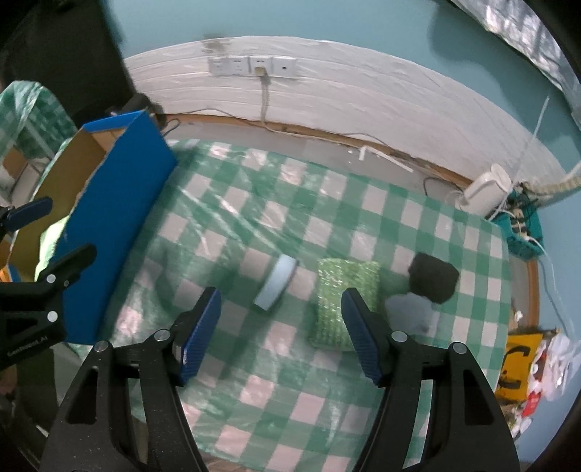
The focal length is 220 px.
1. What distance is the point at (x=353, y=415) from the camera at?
Approximately 0.182m.
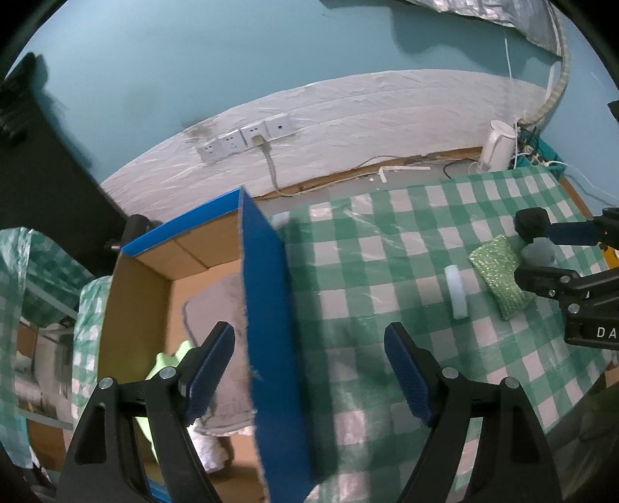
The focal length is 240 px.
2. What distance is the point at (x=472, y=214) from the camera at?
Approximately 0.289m.
